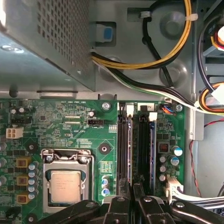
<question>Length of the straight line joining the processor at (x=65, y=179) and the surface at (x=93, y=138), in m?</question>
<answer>0.049m</answer>
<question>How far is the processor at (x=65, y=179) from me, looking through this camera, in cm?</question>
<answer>18.4cm</answer>
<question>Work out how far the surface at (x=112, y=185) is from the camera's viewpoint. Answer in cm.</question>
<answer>18.5cm</answer>
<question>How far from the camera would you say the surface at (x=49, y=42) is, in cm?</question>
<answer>7.6cm</answer>
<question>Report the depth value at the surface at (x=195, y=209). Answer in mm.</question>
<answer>90mm</answer>
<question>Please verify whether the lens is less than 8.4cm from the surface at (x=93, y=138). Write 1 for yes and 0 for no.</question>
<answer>0</answer>
